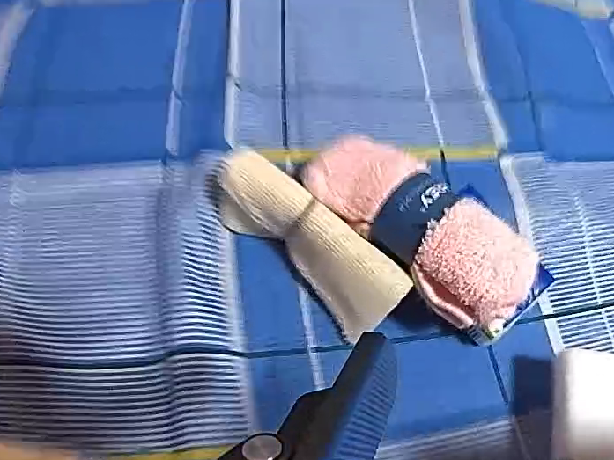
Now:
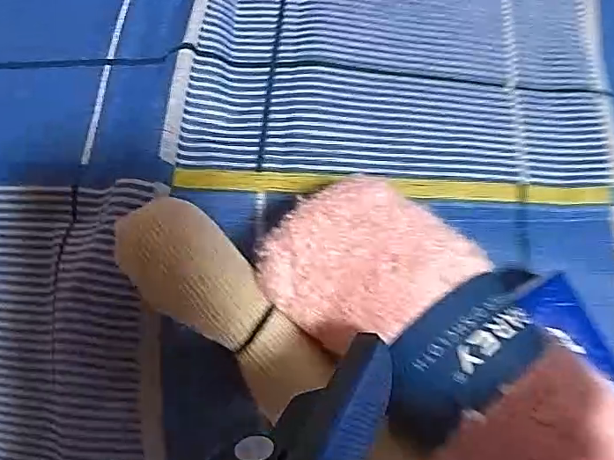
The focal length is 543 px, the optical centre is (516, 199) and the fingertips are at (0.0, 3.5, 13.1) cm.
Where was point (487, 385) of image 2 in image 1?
[437, 210]
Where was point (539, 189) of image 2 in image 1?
[452, 150]
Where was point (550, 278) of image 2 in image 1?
[467, 188]
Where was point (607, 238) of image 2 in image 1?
[499, 175]
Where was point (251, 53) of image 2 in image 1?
[269, 85]
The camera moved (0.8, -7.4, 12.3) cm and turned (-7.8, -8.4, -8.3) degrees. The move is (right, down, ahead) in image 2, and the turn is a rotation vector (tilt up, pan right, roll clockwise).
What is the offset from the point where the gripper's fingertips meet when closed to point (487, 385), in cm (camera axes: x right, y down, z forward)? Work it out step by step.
Match in image 1: (437, 210)
Lens distortion: small
Without the rotation = (437, 210) rotated by (7.8, 8.4, 8.3) degrees = (521, 130)
Disparity in y = 130 - 385 = -255 px
Pixels from centre = 130 - 199 = -69 px
Depth = (focal length * move down - pixels from centre * move ahead) / disparity = (543 * (-7.4) - (-69) * 12.3) / (-255) = (-4018.2 - (-848.7)) / (-255) = -3169.5 / (-255) = 12.4 cm
Right of the camera: about -0.7 cm
Down from the camera: about 4.5 cm
Offset = (right, down, depth) - fingertips = (-0.7, 4.5, 12.4) - (0.0, 3.5, 13.1) = (-0.7, 1.0, -0.7) cm
Would closing now pinch that exact spot? yes
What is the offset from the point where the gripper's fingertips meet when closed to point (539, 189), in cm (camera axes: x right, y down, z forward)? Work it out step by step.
Match in image 1: (452, 150)
Lens distortion: small
Without the rotation = (452, 150) rotated by (7.8, 8.4, 8.3) degrees = (545, 72)
Disparity in y = 72 - 189 = -117 px
Pixels from centre = 72 - 199 = -127 px
Depth = (focal length * move down - pixels from centre * move ahead) / disparity = (543 * (-7.4) - (-127) * 12.3) / (-117) = (-4018.2 - (-1562.1)) / (-117) = -2456.1 / (-117) = 21.0 cm
Right of the camera = (x - centre x) * depth / focal length = (539 - 516) * 21.0 / 543 = 0.9 cm
Down from the camera = (y - centre y) * depth / focal length = (189 - 199) * 21.0 / 543 = -0.4 cm
Offset = (right, down, depth) - fingertips = (0.9, -0.4, 21.0) - (0.0, 3.5, 13.1) = (0.9, -3.9, 7.9) cm
Would closing now pinch that exact spot? no
